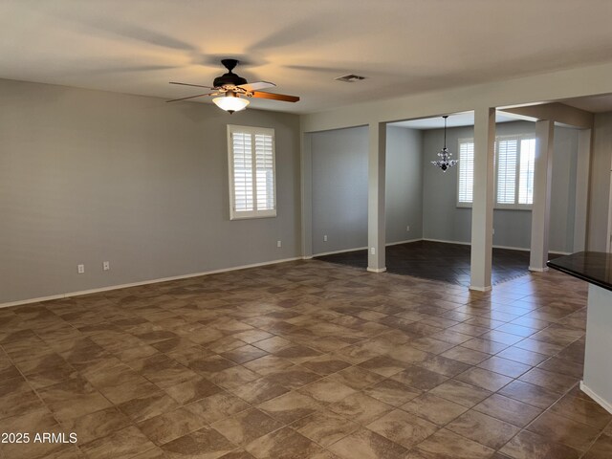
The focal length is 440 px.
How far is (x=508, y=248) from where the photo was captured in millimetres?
9461

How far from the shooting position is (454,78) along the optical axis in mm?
5312

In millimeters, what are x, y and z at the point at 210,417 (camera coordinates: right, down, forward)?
(-598, 1180, 2766)

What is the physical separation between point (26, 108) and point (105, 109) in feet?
3.05

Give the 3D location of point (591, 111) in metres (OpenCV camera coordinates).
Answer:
(4.95, -2.05, 7.63)

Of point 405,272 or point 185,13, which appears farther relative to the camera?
point 405,272

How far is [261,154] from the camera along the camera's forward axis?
7.65 meters

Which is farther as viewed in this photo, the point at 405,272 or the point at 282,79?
the point at 405,272

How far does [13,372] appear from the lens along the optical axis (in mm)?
3465

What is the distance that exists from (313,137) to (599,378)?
6.56 meters

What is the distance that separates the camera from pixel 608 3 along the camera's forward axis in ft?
10.1

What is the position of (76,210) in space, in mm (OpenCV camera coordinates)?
(-3019, -245, 5781)

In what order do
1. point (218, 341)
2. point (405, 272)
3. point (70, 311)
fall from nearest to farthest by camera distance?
1. point (218, 341)
2. point (70, 311)
3. point (405, 272)

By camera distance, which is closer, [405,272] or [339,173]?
[405,272]

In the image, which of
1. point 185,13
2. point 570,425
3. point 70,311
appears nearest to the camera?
point 570,425

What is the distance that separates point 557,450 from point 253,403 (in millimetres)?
1797

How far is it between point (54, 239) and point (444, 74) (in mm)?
5200

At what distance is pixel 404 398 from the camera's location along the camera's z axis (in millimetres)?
2986

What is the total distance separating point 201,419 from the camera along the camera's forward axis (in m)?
2.74

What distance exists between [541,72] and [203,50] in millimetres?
3748

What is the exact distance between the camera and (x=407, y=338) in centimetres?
415

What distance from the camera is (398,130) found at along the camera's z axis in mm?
10219

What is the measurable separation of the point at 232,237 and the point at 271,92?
8.40 feet
